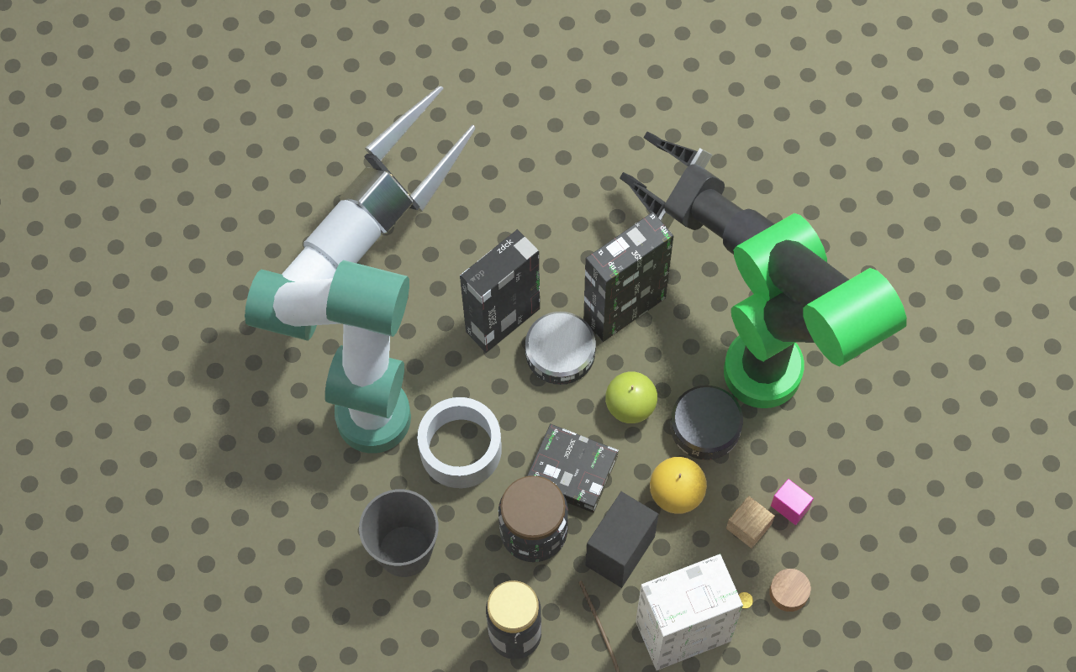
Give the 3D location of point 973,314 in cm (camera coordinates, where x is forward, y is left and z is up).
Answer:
(247.5, -53.5, 2.6)

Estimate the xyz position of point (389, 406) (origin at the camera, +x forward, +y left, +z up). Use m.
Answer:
(2.297, 0.169, -0.080)

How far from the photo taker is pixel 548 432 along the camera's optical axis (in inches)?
94.29

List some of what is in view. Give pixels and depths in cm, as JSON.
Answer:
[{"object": "jar", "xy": [533, 518], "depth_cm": 227.9}, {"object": "can", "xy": [706, 422], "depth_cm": 238.8}]

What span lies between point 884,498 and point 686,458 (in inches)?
9.56

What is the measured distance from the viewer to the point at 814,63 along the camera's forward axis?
8.564 feet

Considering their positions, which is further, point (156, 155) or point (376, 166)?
point (156, 155)

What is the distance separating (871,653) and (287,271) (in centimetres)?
80.8

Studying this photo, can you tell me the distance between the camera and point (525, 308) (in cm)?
244.3

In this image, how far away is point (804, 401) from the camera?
2.435 meters

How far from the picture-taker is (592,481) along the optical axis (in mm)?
2371

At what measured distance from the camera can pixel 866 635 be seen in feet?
7.629

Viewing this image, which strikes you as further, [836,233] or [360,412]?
[836,233]

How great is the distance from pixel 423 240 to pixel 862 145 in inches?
22.46

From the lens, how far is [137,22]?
2642 millimetres

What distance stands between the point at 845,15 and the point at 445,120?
0.542 meters

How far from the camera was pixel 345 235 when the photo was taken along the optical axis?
93.30 inches
